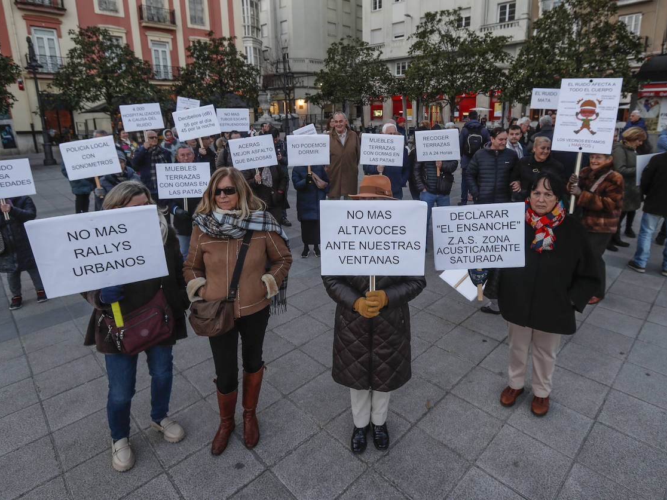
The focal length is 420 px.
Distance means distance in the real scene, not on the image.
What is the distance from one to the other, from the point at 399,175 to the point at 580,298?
4764mm

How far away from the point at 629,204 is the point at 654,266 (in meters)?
1.16

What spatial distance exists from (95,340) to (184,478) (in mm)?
1124

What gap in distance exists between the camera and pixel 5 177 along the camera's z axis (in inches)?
211

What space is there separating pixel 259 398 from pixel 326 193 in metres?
4.52

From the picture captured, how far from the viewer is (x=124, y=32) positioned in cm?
3255

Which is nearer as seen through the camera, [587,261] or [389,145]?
[587,261]

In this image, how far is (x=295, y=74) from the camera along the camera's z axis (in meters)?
48.9

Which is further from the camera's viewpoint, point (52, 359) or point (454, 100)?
point (454, 100)

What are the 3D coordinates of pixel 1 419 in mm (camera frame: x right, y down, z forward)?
(-2754, 1414, 3661)

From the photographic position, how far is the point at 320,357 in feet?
14.3

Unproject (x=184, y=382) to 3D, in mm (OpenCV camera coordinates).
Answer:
(-1402, 1251, 4049)

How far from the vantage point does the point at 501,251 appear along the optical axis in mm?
2928

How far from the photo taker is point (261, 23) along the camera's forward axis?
50817 millimetres

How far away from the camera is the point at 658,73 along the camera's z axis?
23203 millimetres

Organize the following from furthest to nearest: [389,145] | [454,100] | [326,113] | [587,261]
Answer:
1. [326,113]
2. [454,100]
3. [389,145]
4. [587,261]

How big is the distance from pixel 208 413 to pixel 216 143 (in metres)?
8.26

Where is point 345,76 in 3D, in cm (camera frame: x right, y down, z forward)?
(106, -1418, 3400)

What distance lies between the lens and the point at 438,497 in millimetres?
2666

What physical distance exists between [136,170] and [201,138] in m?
1.52

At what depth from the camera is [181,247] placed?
6671 millimetres

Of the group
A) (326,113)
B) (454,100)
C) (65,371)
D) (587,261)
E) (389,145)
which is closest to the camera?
(587,261)

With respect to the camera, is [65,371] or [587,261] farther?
[65,371]
